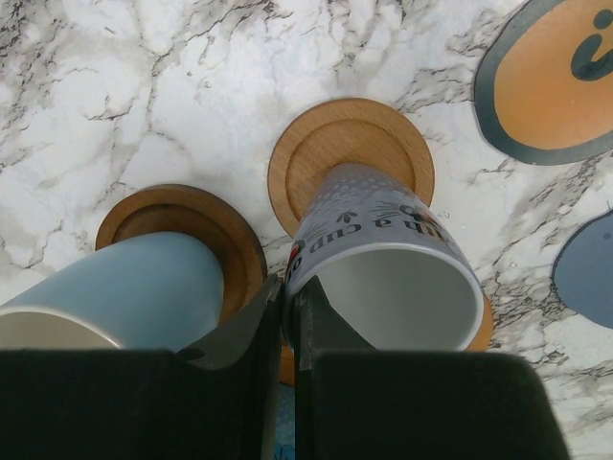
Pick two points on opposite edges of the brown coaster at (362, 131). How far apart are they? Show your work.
Physical size ≈ 8.6 cm
Edges: (268, 177), (424, 142)
Size in pixels = √((424 − 268)² + (177 − 142)²) = 160 px
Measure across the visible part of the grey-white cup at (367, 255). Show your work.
Physical size ≈ 6.8 cm
Edges: (297, 233), (481, 291)
Size in pixels = √((481 − 297)² + (291 − 233)²) = 193 px
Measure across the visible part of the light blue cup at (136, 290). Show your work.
Physical size ≈ 9.4 cm
Edges: (30, 289), (222, 292)
Size in pixels = √((222 − 30)² + (292 − 289)²) = 192 px
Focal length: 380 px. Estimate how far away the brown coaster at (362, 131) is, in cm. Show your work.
Distance = focal length × physical size ÷ size in pixels = 380 × 8.6 ÷ 160 = 20.4 cm
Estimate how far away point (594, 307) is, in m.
0.217
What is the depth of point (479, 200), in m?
0.205
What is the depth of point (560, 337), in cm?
22.9
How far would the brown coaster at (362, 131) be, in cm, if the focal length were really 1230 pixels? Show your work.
Distance = focal length × physical size ÷ size in pixels = 1230 × 8.6 ÷ 160 = 66.1 cm
